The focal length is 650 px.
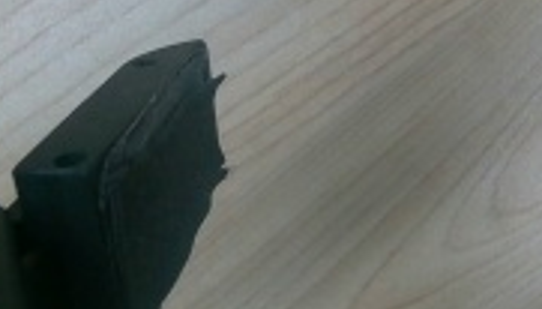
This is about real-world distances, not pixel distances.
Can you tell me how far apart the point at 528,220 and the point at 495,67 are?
0.041 meters

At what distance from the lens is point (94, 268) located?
8.1 centimetres

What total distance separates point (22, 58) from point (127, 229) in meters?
0.113

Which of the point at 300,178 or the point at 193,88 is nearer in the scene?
the point at 193,88

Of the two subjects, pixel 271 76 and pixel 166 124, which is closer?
pixel 166 124

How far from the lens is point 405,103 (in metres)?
0.165

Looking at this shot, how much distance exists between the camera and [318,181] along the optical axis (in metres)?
0.170

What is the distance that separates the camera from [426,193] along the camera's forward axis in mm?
166

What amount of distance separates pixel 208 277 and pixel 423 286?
0.181 ft

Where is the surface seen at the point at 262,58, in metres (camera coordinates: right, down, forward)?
(-0.002, -0.025, 0.171)

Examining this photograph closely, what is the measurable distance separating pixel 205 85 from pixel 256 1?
2.74 inches

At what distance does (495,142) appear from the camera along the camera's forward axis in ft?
0.532

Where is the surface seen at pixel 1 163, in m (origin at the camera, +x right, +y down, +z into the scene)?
(-0.067, 0.002, 0.182)

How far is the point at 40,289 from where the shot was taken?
0.081m

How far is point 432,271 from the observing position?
16.6cm

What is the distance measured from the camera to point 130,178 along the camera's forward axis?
0.083m

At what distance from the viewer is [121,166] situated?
81mm

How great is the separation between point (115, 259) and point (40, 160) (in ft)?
0.046

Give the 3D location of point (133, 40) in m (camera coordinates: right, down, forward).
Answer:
(-0.035, -0.030, 0.176)

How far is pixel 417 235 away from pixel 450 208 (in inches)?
0.43

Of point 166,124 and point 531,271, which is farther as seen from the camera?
point 531,271
